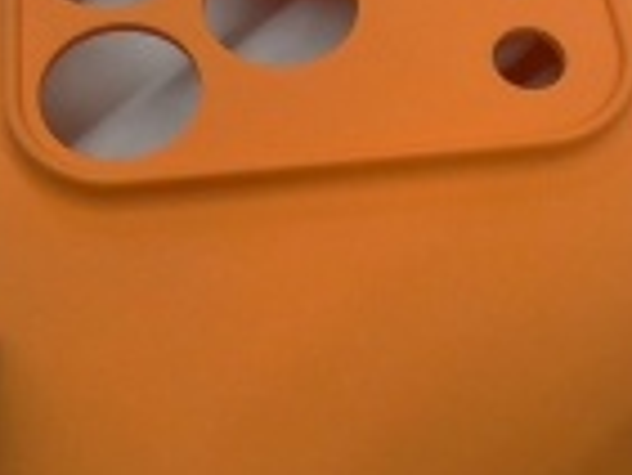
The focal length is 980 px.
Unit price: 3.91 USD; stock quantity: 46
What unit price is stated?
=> 3.91 USD
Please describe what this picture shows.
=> The picture shows a slightly blurry close-up of an orange phone case with a raised, rounded panel containing circular camera cut-outs, through which a greyish surface is visible.
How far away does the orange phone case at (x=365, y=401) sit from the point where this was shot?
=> It's 3.3 inches away.
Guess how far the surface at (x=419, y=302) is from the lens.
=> About 3.4 inches from the camera.
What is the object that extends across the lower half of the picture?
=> An orange phone case
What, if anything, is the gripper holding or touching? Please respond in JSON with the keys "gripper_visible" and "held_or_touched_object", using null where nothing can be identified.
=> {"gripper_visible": false, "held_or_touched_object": null}
